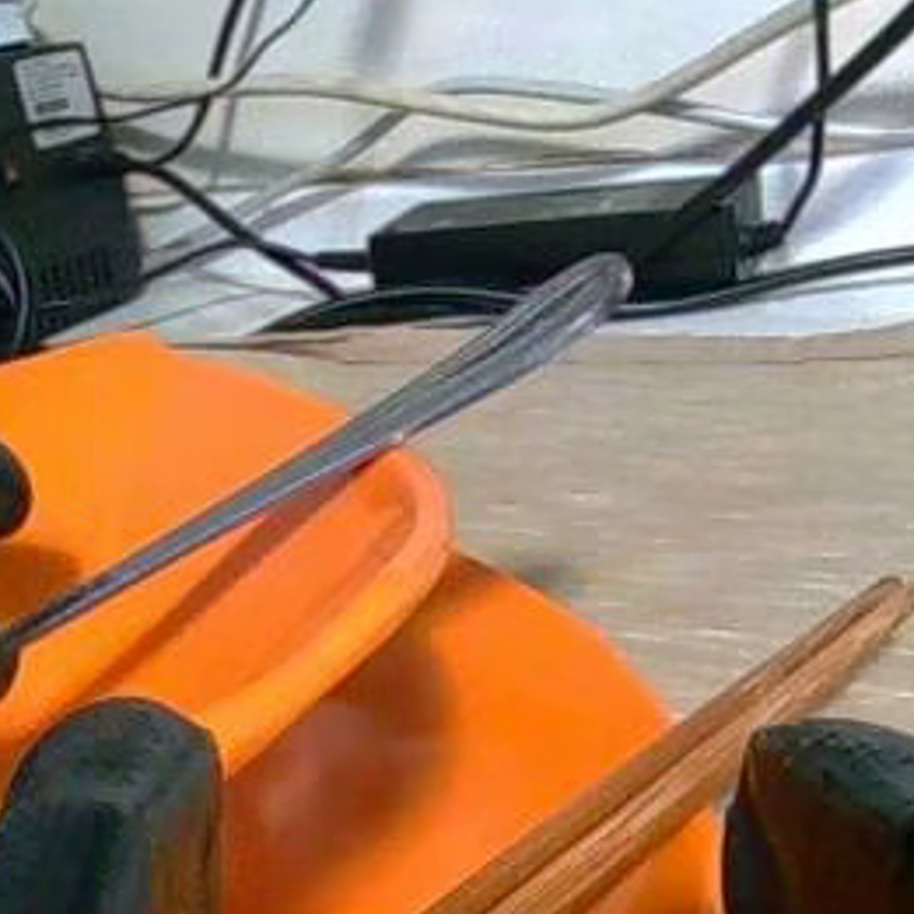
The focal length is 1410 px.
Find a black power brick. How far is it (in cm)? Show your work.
Location: (481, 239)
Endpoints: (372, 238), (775, 238)
Apparent size = 775 − 372 = 403 px
Actual size ≈ 14.1 cm
Distance from the camera = focal length × actual size ÷ apparent size = 1410 × 14.1 ÷ 403 = 49.3 cm
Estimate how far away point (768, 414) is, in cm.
35.1
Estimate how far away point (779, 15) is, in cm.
44.4
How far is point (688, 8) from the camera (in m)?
0.478
